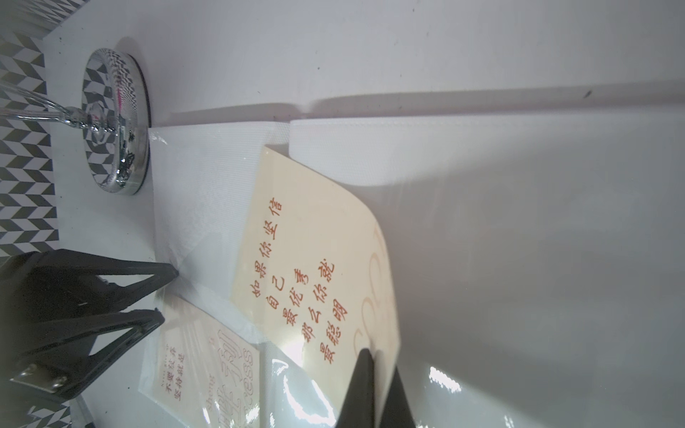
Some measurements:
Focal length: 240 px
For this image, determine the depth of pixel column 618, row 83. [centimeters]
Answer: 7.8 cm.
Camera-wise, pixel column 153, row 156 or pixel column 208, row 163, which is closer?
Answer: Pixel column 208, row 163.
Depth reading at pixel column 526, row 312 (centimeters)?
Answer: 9.1 cm.
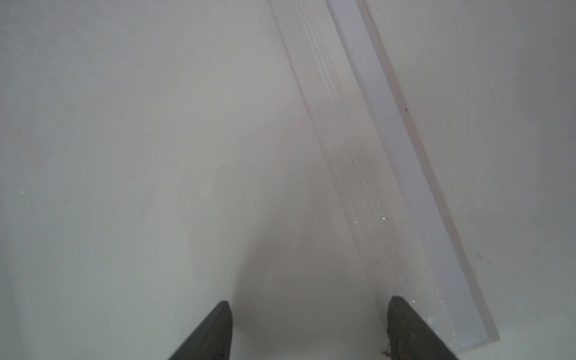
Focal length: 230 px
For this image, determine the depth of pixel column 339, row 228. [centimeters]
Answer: 11.4 cm.
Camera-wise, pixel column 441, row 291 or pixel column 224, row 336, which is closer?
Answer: Pixel column 224, row 336.
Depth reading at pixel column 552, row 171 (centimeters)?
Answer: 10.8 cm.
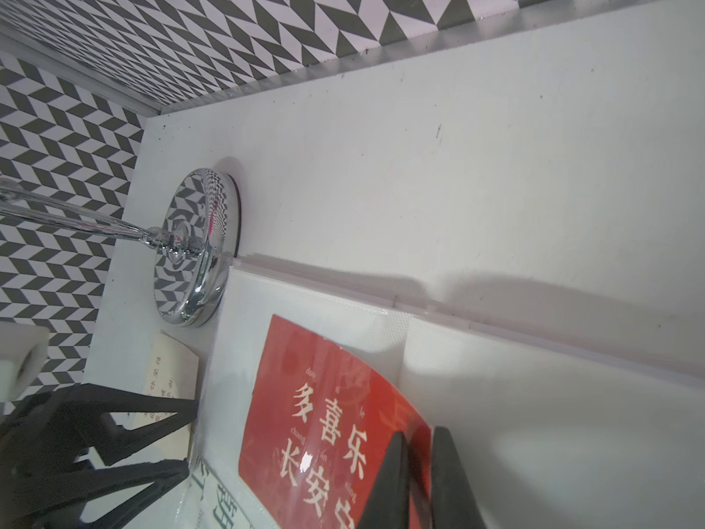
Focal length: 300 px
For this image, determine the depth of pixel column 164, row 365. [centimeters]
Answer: 35.0 cm.
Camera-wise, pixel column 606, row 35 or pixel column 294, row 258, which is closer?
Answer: Pixel column 606, row 35.
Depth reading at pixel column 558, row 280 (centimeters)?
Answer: 10.1 cm.
